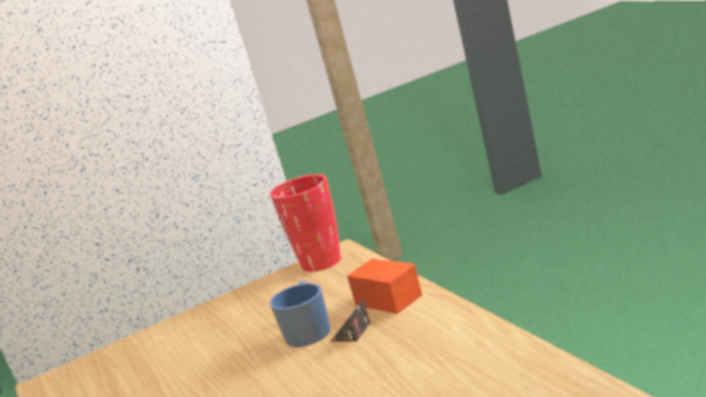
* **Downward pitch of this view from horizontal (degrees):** 18
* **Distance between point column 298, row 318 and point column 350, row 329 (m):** 0.07
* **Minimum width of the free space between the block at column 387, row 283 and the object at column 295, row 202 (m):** 0.14
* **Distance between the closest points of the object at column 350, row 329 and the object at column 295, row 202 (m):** 0.20
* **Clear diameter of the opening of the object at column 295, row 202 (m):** 0.08
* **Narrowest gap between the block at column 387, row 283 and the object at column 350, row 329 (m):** 0.03
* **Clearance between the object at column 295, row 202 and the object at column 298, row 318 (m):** 0.13
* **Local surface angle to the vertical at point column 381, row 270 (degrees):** 90
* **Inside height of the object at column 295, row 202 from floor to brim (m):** 0.13
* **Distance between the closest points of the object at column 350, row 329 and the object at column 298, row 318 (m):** 0.01
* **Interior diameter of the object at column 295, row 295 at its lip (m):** 0.06
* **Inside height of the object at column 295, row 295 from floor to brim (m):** 0.05
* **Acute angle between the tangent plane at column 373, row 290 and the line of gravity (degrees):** 0
